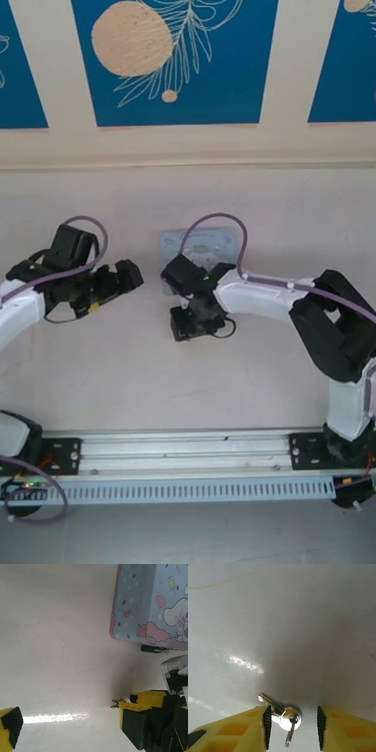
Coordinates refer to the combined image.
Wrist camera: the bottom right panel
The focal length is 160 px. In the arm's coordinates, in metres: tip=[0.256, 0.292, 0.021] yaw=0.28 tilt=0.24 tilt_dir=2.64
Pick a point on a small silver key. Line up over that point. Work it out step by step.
Small silver key: at (281, 714)
Where the gripper would land: (295, 710)
Offset right in the image ≈ -0.010 m
Offset up in the image ≈ -0.005 m
Image right, in the arm's axes = (cos(yaw), sin(yaw)) = (cos(0.28), sin(0.28)) = (0.961, 0.276)
Image up, in the arm's axes = (-sin(yaw), cos(yaw)) = (-0.276, 0.961)
Move = offset right × image right + offset up × image up = -0.010 × (0.961, 0.276) + (-0.005) × (-0.276, 0.961) = (-0.008, -0.008) m
New position = tip + move = (0.256, 0.292) + (-0.008, -0.008) = (0.248, 0.284) m
Length of the move = √((-0.008)² + (-0.008)²) = 0.011 m
Lined up before moving (within 0.02 m)? 0.011 < 0.02, so yes
